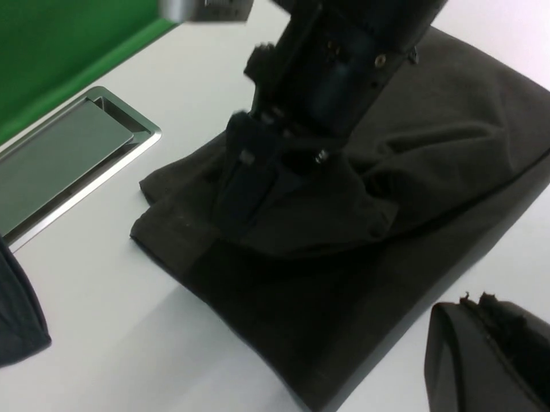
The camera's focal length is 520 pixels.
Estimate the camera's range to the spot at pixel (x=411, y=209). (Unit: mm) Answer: 404
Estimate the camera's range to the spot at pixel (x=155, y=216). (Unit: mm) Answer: 462
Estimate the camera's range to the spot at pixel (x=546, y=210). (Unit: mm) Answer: 416
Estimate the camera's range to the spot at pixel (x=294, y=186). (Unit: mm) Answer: 290
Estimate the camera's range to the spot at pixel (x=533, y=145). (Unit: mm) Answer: 438
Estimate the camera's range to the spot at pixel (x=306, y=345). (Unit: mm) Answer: 379
